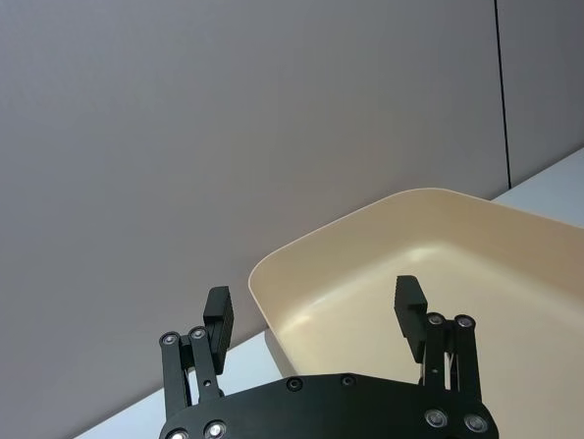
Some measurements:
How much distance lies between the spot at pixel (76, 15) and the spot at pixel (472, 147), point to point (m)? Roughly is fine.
They're about 0.45 m apart.

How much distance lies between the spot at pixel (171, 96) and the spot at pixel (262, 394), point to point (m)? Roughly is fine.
They're about 0.28 m apart.

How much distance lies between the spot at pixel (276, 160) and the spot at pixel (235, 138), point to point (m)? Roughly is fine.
They're about 0.05 m apart.

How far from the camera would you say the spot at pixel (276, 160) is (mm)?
Approximately 384 mm.

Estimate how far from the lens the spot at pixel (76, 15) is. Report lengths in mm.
I'd estimate 283 mm.

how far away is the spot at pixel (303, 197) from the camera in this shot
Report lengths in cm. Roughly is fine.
I'd estimate 41 cm.

